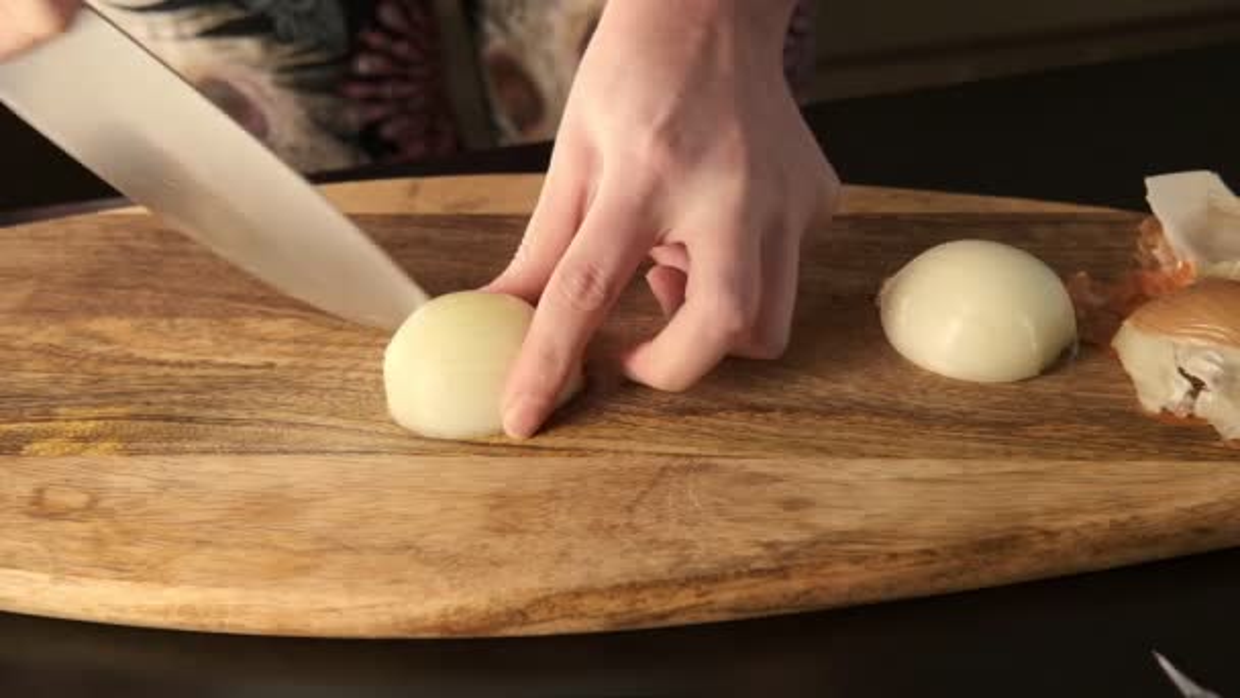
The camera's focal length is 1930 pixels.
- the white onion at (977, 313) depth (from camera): 640 millimetres
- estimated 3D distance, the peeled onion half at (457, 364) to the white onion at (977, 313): 173 millimetres
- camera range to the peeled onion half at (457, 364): 622 millimetres
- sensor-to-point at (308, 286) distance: 677 millimetres
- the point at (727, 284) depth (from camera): 610 millimetres
